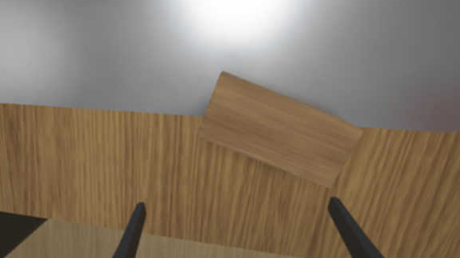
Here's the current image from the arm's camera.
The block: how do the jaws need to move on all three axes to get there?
Right 3.0 cm; up 0.2 cm; forward 5.4 cm
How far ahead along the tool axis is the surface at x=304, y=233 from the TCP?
About 5.8 cm
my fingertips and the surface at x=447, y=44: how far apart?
About 17.5 cm
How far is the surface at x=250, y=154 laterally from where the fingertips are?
Right 1.4 cm
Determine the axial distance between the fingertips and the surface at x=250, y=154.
About 5.2 cm
